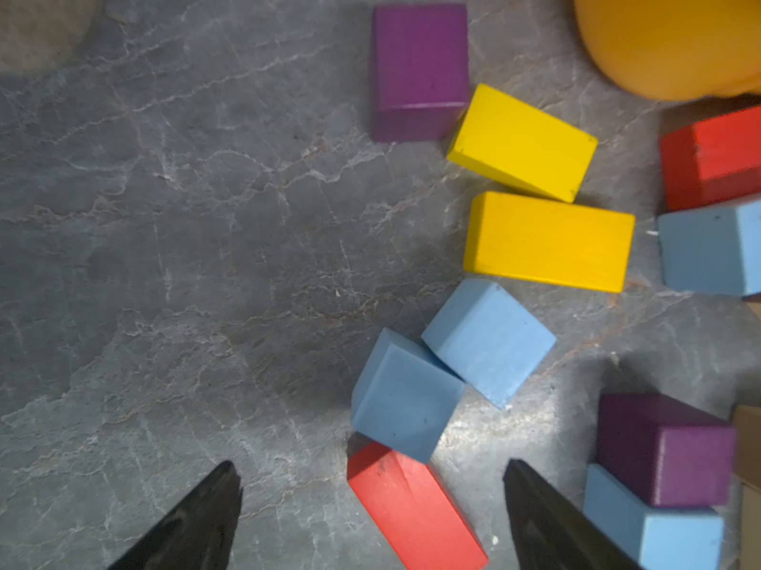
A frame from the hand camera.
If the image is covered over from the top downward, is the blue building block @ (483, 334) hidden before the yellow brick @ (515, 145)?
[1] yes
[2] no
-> 2
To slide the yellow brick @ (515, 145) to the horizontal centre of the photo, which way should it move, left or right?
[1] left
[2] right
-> 1
